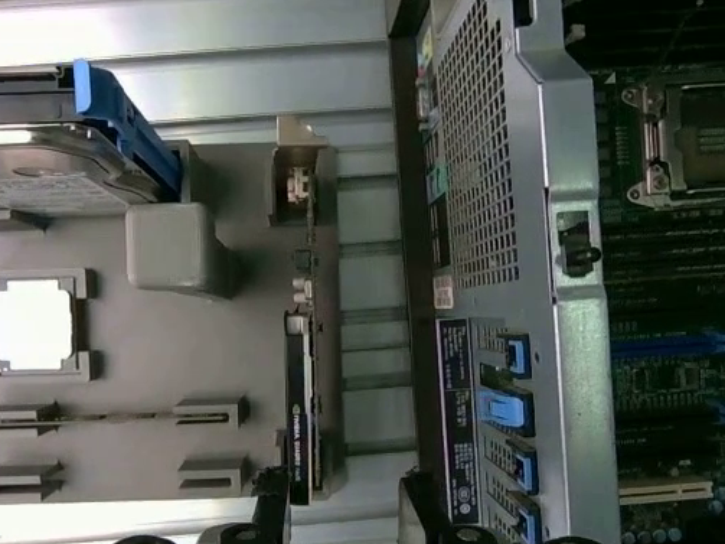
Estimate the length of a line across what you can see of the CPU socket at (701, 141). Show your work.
Real size ≈ 7.4 cm
Edge pixels: (698, 73), (705, 204)
Size in pixels = √((705 − 698)² + (204 − 73)²) = 131 px
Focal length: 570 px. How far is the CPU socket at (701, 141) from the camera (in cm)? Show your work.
Distance = focal length × real size ÷ size in pixels = 570 × 7.4 ÷ 131 = 32.2 cm
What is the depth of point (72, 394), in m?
0.332
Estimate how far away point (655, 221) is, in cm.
32.1
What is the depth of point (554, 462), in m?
0.181
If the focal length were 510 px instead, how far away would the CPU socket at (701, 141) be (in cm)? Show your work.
Distance = focal length × real size ÷ size in pixels = 510 × 7.4 ÷ 131 = 28.8 cm
